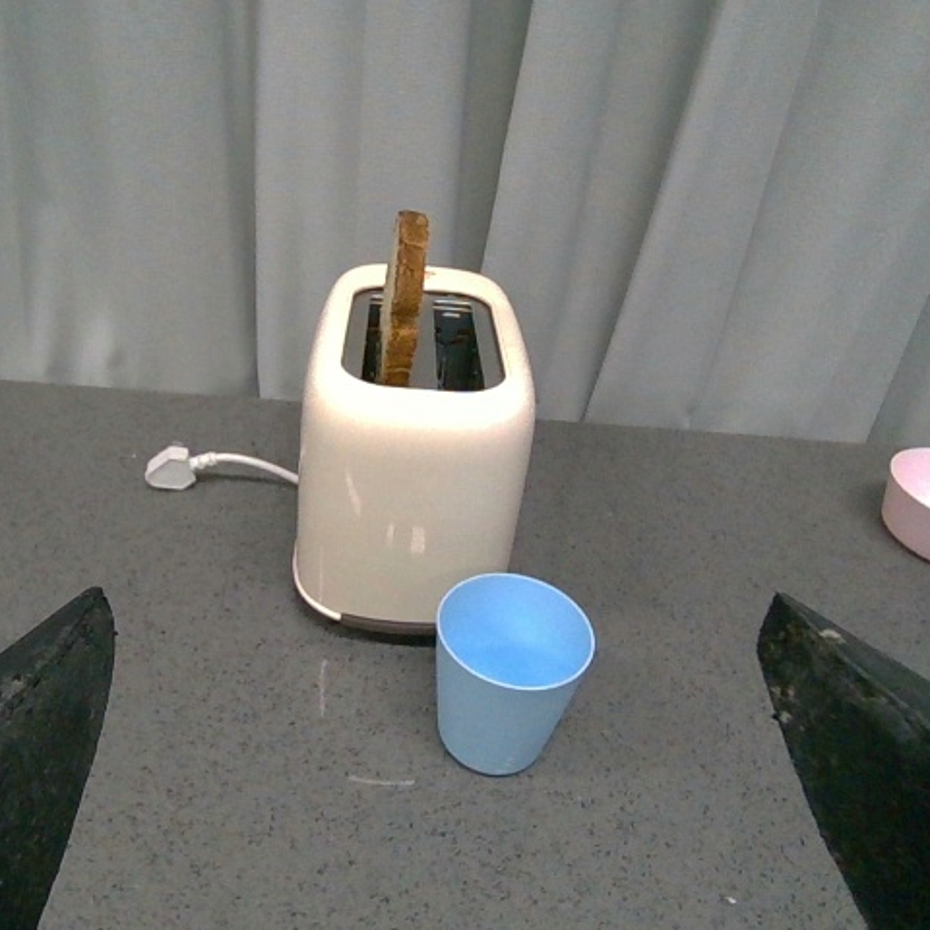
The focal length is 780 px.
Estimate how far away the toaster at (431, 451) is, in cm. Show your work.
Actual span ≈ 12.3 cm
Endpoints: (301, 439), (527, 460)
Apparent span = √((527 − 301)² + (460 − 439)²) = 227 px
Depth = focal length × actual span ÷ apparent span = 780 × 12.3 ÷ 227 = 42.3 cm
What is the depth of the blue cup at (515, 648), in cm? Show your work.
Actual span ≈ 10.0 cm
Endpoints: (515, 576), (515, 772)
Apparent span = 772 − 576 = 196 px
Depth = focal length × actual span ÷ apparent span = 780 × 10.0 ÷ 196 = 39.8 cm
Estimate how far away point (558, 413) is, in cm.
72.6
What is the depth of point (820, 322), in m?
0.654
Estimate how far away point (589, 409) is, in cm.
71.5
